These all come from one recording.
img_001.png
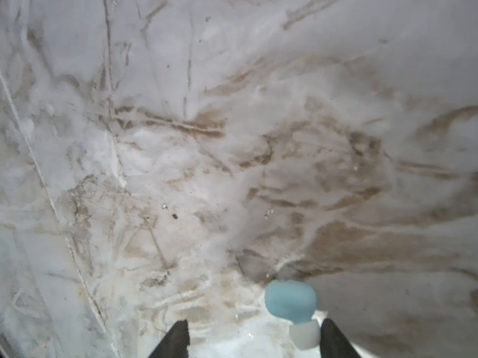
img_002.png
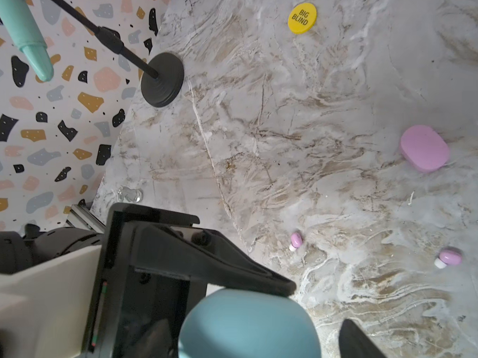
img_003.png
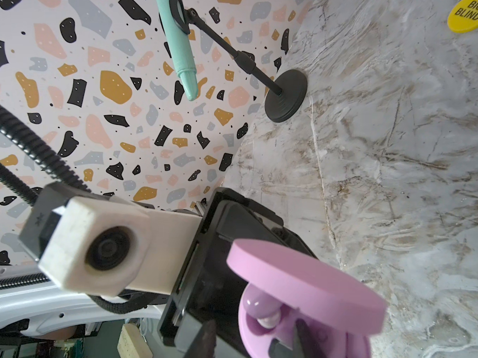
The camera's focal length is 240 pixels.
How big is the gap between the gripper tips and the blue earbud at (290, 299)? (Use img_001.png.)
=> 0.8 inches
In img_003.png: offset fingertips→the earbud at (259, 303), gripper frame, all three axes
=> right by 0.1 inches, up by 0.0 inches, forward by 0.5 inches
